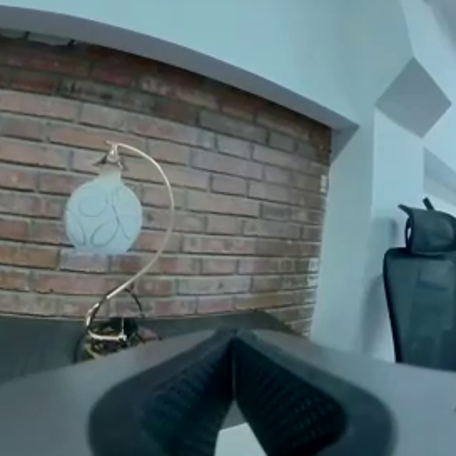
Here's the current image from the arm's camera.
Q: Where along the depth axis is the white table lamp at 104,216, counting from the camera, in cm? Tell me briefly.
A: Depth: 35 centimeters.
